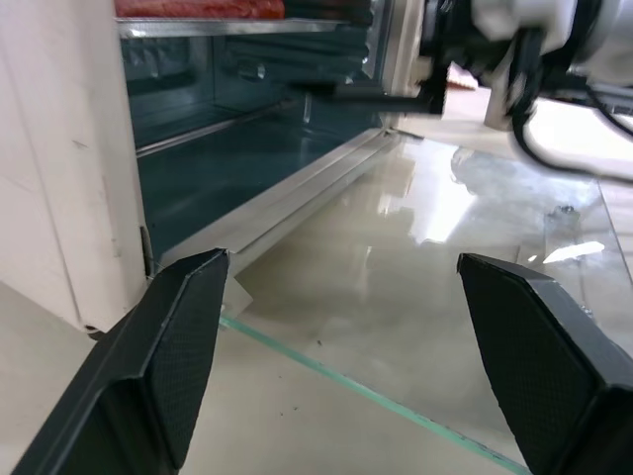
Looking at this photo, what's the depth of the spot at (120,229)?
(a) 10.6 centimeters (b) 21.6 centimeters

(a) 10.6 centimeters

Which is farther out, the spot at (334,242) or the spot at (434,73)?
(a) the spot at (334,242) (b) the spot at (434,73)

(b) the spot at (434,73)

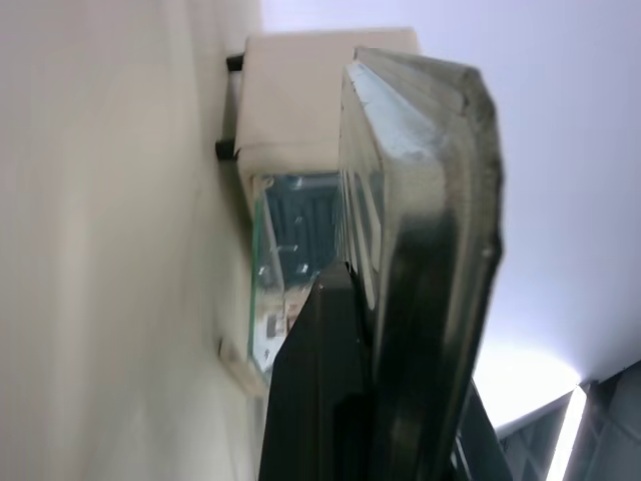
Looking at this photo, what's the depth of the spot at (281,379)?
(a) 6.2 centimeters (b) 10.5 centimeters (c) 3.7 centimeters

(a) 6.2 centimeters

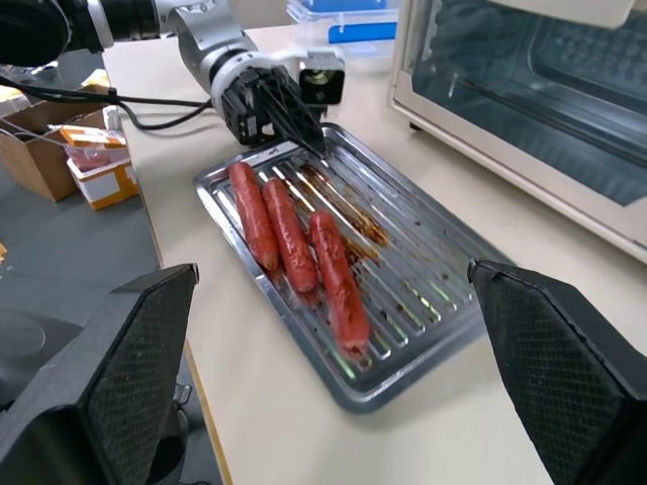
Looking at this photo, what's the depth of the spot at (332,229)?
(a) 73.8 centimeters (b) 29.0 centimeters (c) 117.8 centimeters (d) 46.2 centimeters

(b) 29.0 centimeters

